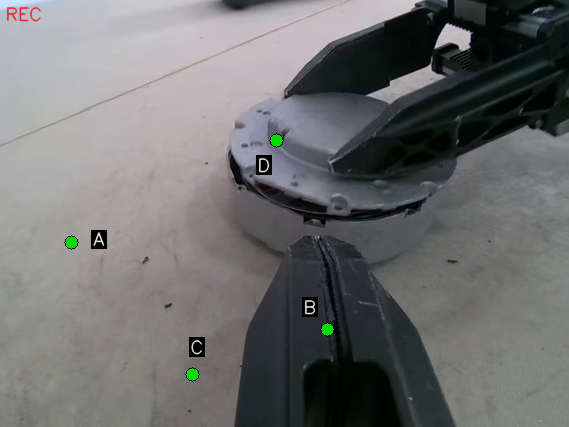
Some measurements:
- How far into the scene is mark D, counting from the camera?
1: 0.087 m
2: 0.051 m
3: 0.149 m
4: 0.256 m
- 3
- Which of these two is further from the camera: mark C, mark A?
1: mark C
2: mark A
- 2
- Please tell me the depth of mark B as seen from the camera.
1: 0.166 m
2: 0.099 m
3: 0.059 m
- 3
